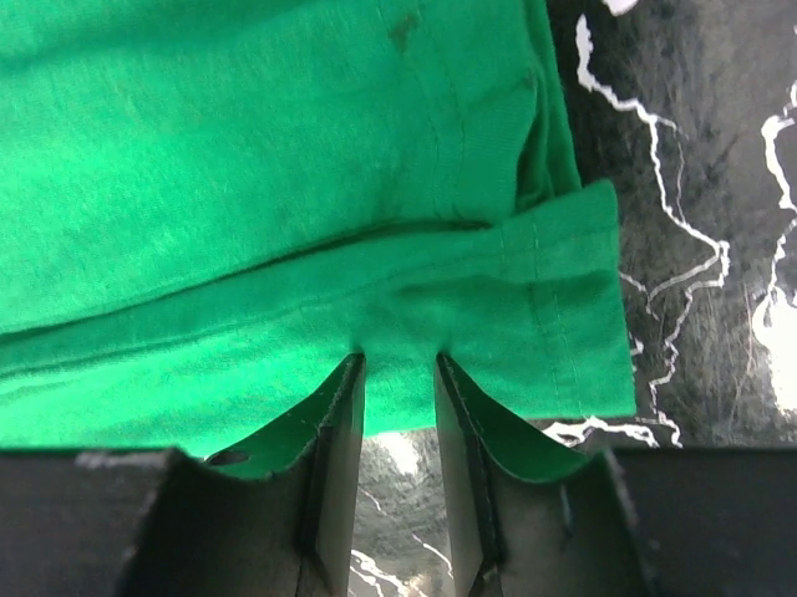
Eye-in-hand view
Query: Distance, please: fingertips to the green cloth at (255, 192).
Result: 0.065 m
